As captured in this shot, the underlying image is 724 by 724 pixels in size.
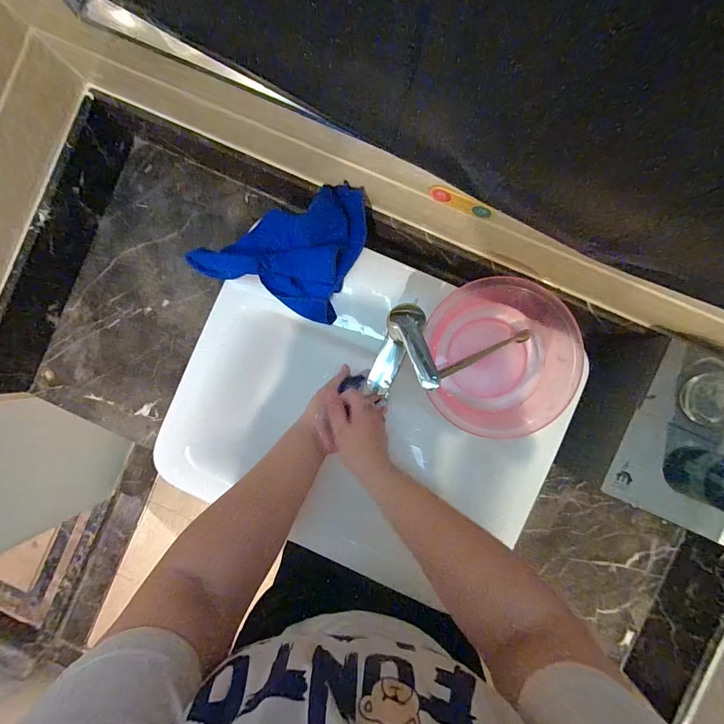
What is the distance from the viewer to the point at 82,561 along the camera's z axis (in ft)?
4.289

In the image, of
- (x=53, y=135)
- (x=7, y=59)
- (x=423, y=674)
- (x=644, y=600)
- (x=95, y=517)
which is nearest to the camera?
(x=423, y=674)

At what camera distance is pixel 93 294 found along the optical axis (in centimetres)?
65.8

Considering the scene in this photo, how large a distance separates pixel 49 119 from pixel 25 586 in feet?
5.934

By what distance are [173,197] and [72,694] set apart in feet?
2.256

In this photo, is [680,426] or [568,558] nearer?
[680,426]

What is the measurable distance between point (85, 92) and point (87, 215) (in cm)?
18.5

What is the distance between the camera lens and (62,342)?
2.171 feet

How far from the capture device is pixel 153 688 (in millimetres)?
227

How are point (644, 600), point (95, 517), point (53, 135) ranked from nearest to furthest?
point (53, 135), point (644, 600), point (95, 517)

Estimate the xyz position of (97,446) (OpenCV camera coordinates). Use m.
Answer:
(-0.993, 0.318, 1.347)

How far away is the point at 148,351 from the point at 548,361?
2.210ft

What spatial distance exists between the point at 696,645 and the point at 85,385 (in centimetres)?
110.8

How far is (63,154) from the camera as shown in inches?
22.28

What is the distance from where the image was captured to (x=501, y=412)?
0.507 metres

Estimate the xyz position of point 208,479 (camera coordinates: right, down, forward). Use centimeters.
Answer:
(-24.8, 19.1, 58.0)

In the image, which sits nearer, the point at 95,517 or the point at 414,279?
the point at 414,279

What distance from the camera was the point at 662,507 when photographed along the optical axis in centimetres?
49.4

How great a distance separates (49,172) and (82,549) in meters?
1.347

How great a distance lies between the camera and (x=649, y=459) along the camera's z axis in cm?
49.5

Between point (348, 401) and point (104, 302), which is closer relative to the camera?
point (348, 401)

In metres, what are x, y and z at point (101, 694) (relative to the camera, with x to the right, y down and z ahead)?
(-0.155, 0.198, 0.214)

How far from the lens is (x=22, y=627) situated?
1492mm
